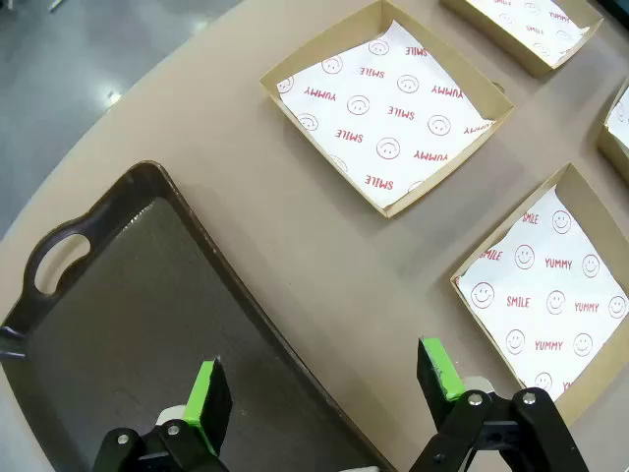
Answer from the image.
> depth of the point at x=222, y=225
Answer in cm. A rough figure will do. Say it as you would aloud.
Twenty-seven centimetres
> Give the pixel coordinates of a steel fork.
No steel fork in this image
> Tell me the distance between the point at x=480, y=311 and the boxes at x=387, y=104. Answer in cm. A rough figure will do. Say it as you would aloud.
Seventeen centimetres
> please estimate depth for the point at x=447, y=378
Answer in cm. A rough figure will do. Say it as you would aloud.
Ten centimetres
